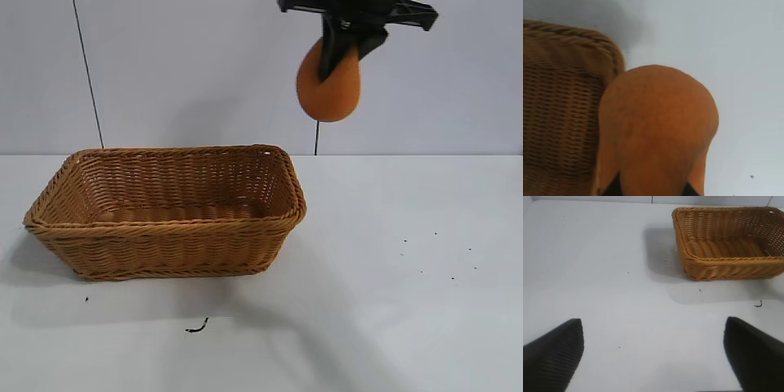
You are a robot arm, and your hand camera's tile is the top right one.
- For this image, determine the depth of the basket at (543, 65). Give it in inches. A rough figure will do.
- Maybe 13 in.
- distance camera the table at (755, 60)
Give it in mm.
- Estimated at 324 mm.
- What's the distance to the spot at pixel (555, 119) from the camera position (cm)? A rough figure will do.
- It's roughly 33 cm from the lens.
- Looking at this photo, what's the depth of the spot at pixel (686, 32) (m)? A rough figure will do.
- Around 0.33 m.
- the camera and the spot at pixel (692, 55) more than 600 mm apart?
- No.
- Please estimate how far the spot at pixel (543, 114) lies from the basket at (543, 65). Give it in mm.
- Around 57 mm.
